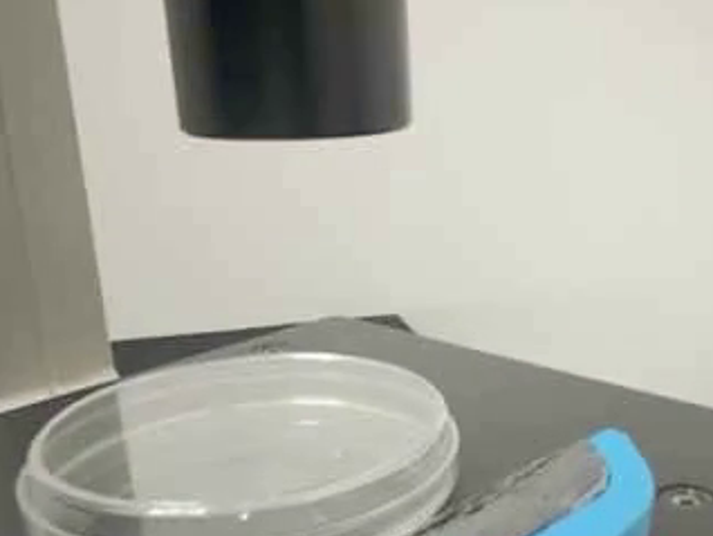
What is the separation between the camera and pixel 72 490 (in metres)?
0.191

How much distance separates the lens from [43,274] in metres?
0.295

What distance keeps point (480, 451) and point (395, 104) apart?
7.6 cm

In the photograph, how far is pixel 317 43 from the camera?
0.186 m

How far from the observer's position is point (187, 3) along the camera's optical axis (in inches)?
7.43

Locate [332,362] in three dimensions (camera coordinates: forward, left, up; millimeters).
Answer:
(233, 6, -22)

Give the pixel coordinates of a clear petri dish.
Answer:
(241,463)

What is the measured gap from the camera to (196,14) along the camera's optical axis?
0.188 metres

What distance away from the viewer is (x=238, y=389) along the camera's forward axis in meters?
0.234

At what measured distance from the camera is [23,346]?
11.51 inches

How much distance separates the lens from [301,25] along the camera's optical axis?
0.607 ft

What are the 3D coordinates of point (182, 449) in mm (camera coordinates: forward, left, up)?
(212, 37, -39)
